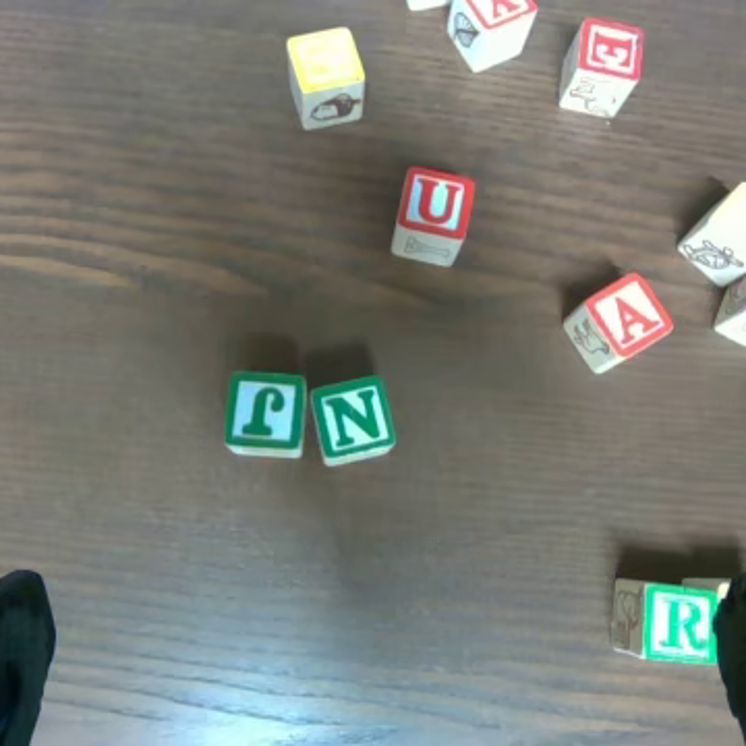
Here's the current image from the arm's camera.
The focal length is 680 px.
| the green-lettered cube at (264, 407) along-axis offset from the jaw tips (cm) | 16.3 |
| the red-lettered cube at (618, 322) lateral position vs fingertips (cm; use signs: + is right) | 10.3 |
| the yellow block side relative to gripper (left/right) | left |
| fingertips to the red-lettered cube at (618, 322) along approach axis (cm) | 19.5 |
| lateral gap from the jaws to the green-lettered cube at (264, 407) (cm; positive means right) | -4.4 |
